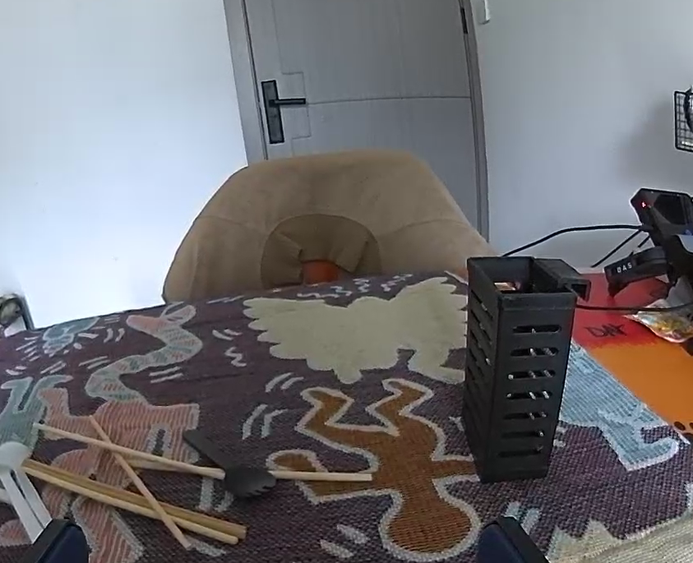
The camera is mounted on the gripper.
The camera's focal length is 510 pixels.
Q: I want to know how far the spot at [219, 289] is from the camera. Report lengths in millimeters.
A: ~819 mm.
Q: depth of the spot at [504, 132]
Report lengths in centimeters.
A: ~159.7 cm.
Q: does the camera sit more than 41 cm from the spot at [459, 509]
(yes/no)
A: No.
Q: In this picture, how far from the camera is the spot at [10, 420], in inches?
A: ~14.7 in.
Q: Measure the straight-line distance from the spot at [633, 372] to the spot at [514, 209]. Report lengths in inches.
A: ~51.0 in.
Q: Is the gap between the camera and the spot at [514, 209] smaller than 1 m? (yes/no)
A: No.
